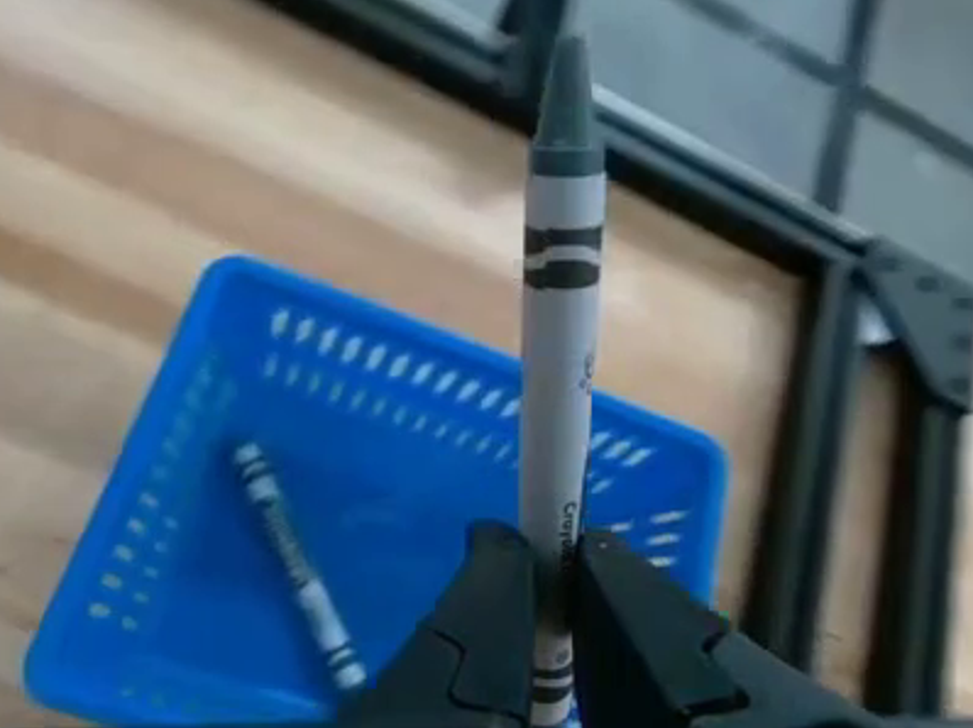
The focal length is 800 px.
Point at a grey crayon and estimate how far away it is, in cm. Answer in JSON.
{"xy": [563, 196], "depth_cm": 8.3}
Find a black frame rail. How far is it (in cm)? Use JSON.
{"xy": [873, 282], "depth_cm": 32.1}
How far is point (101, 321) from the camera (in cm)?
24.4
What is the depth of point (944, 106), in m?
1.804
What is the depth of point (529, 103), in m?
0.301
